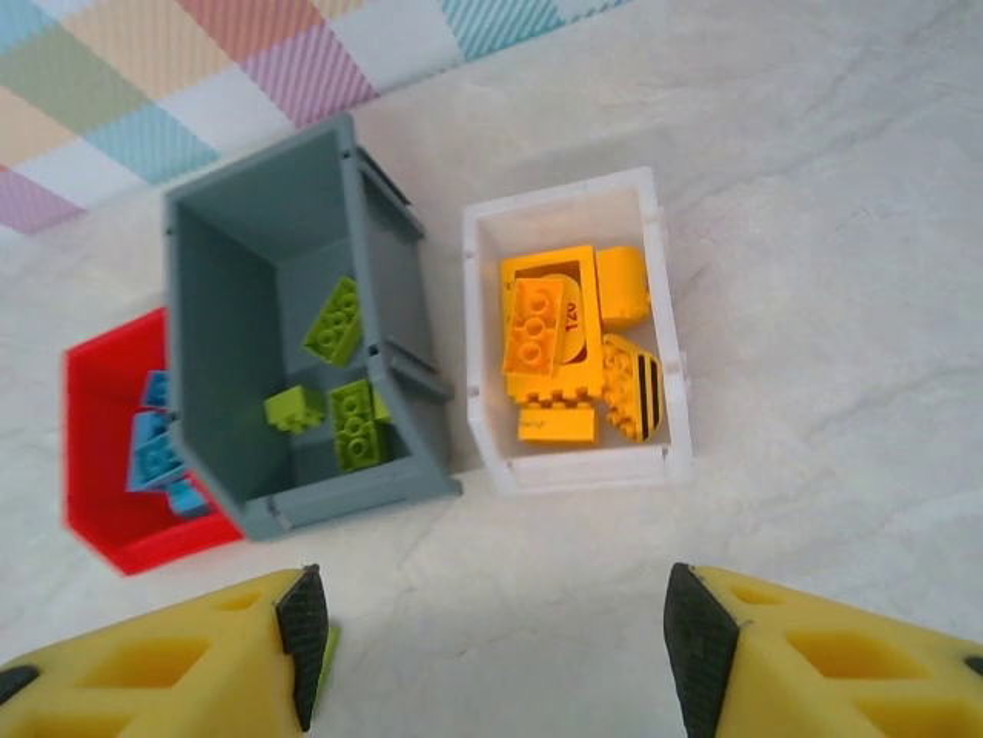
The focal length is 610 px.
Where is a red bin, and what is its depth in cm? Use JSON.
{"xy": [95, 462], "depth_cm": 46.0}
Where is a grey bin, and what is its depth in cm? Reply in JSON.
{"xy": [231, 308], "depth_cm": 45.0}
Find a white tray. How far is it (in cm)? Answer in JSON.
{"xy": [561, 197], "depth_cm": 36.9}
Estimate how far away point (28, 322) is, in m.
0.623
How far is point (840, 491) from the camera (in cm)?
34.7
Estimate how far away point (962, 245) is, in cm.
36.0
